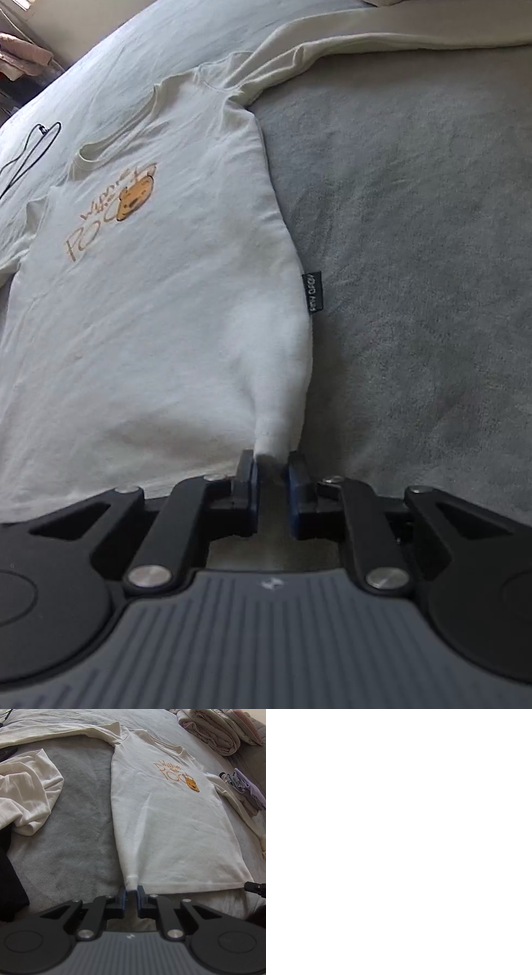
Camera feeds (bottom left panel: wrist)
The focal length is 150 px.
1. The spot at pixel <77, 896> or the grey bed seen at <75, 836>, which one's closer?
spot at pixel <77, 896>
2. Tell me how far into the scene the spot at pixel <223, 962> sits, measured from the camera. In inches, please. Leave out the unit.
1.4
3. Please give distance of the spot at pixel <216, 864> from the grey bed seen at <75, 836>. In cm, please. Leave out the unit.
24.7
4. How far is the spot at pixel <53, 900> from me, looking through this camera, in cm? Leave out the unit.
12.7
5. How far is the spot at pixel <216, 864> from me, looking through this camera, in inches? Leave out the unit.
10.2
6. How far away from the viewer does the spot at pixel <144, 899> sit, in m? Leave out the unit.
0.107
